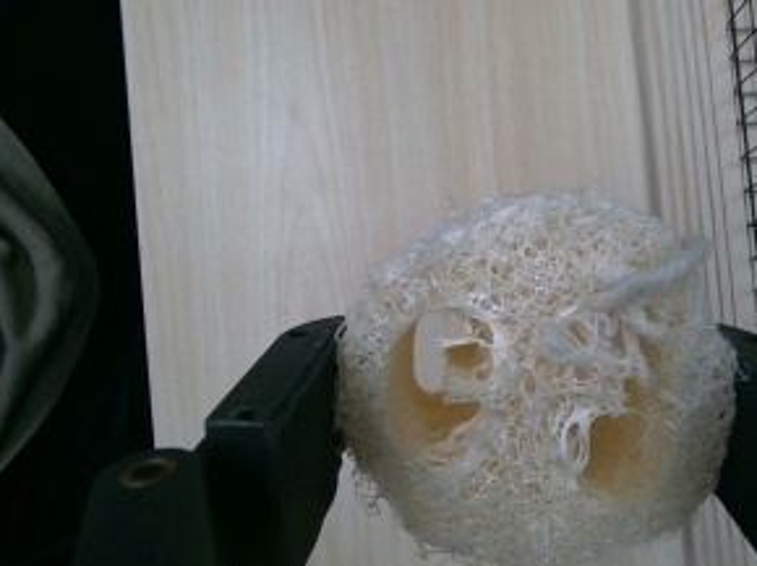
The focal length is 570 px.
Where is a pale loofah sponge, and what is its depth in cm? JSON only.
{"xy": [536, 358], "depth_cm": 7.0}
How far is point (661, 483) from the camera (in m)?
0.075
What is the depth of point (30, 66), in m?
0.329
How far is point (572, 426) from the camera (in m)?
0.073
